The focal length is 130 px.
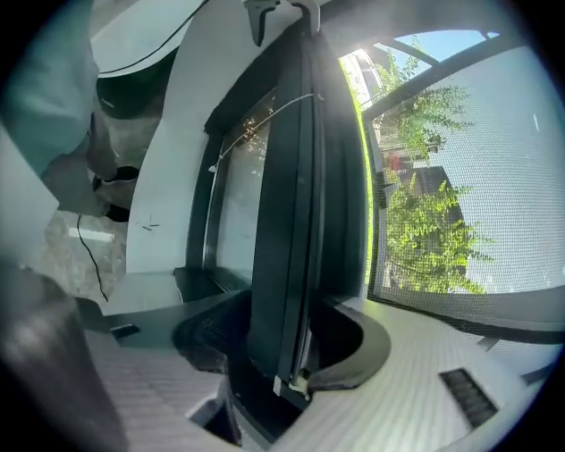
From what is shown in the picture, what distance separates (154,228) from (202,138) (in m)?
0.525

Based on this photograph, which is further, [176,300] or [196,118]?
[196,118]

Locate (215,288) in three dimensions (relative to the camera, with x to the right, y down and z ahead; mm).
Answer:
(-223, 212, 406)

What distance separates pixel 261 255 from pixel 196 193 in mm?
634

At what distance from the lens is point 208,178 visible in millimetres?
627

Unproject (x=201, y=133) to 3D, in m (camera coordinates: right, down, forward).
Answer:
(-0.441, -0.506, 0.589)

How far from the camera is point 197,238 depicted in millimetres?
589

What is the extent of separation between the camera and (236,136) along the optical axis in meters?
0.579

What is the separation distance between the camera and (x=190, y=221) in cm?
57.6

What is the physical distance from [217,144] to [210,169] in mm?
163

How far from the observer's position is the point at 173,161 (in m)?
0.516

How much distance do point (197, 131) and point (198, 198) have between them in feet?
1.253

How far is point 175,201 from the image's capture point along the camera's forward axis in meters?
0.535

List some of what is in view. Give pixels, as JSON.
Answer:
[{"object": "bar", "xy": [290, 205]}]

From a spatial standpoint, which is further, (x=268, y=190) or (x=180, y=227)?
(x=180, y=227)

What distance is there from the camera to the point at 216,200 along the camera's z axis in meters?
0.628

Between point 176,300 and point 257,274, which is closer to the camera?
point 257,274

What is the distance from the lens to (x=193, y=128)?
55.6 centimetres
